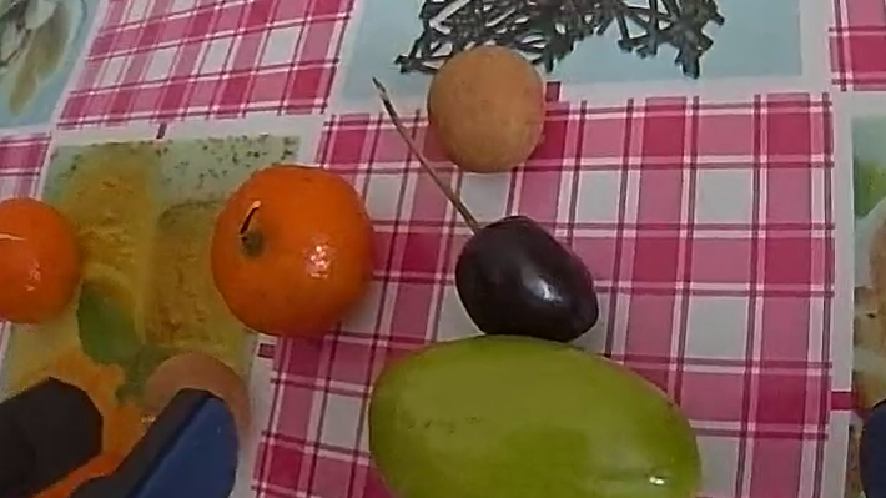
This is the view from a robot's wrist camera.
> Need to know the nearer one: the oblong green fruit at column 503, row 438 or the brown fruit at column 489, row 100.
The oblong green fruit
